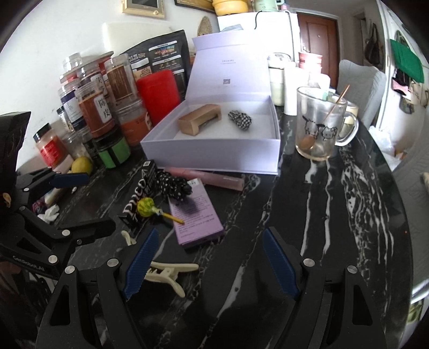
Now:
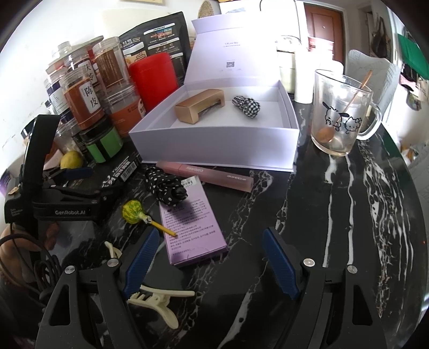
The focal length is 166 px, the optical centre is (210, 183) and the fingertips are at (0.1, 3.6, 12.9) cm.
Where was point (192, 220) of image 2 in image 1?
[196, 211]
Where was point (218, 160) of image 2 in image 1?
[216, 166]
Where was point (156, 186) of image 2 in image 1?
[168, 185]
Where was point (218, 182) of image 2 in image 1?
[215, 183]
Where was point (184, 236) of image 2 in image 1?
[189, 223]
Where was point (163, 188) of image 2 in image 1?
[173, 185]
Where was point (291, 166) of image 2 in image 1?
[275, 169]
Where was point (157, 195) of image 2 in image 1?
[168, 192]
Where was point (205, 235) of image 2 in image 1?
[207, 221]
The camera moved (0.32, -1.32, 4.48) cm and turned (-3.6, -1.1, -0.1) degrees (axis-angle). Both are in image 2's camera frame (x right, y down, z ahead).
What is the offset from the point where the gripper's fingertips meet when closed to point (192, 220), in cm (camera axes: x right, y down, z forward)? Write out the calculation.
Same point in image 1: (196, 211)
Lens distortion: small
Corrected for the turn = (196, 211) rotated by (3.6, 1.1, 0.1) degrees = (199, 200)
Disparity in y = 200 - 220 = -20 px
Pixels from centre = 200 - 183 = 17 px
Depth = (focal length * move down - pixels from centre * move ahead) / disparity = (166 * (-1.32) - 17 * 4.48) / (-20) = (-219.12 - 76.16) / (-20) = -295.28 / (-20) = 14.8 cm
Right of the camera = (x - centre x) * depth / focal length = (192 - 210) * 14.8 / 166 = -1.6 cm
Down from the camera = (y - centre y) * depth / focal length = (220 - 183) * 14.8 / 166 = 3.3 cm
Offset = (right, down, depth) - fingertips = (-1.6, 3.3, 14.8) - (0.1, 3.6, 12.9) = (-1.7, -0.3, 1.9) cm
Between the fingers? no
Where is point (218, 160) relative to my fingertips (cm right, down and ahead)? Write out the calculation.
Same point in image 1: (216, 166)
Lens distortion: small
Corrected for the turn = (216, 166) rotated by (3.6, 1.1, 0.1) degrees = (219, 155)
Disparity in y = 155 - 160 = -5 px, too small to triangulate
Estimated depth: about 20.7 cm
Right of the camera = (x - centre x) * depth / focal length = (218 - 210) * 20.7 / 166 = 1.0 cm
Down from the camera = (y - centre y) * depth / focal length = (160 - 183) * 20.7 / 166 = -2.9 cm
Offset = (right, down, depth) - fingertips = (1.0, -2.9, 20.7) - (0.1, 3.6, 12.9) = (0.9, -6.5, 7.8) cm
Between the fingers? no
